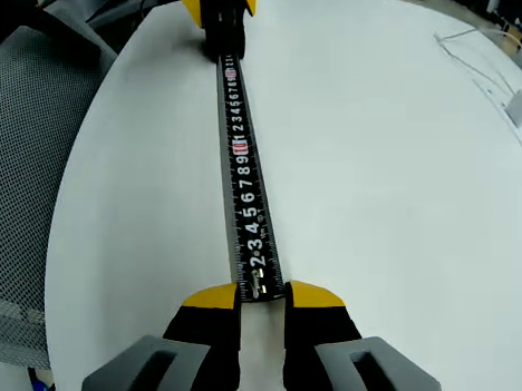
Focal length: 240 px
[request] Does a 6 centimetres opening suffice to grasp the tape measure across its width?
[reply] Yes.
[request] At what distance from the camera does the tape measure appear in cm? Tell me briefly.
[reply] It's 11.4 centimetres away.
